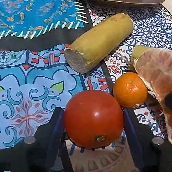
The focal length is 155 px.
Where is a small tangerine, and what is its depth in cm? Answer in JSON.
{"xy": [130, 89], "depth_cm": 14.6}
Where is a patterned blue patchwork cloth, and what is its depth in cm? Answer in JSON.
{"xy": [19, 5], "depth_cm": 22.5}
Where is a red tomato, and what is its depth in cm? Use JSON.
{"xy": [93, 119], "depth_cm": 10.2}
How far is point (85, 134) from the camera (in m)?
0.101
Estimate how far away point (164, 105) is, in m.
0.134
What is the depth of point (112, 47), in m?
0.185
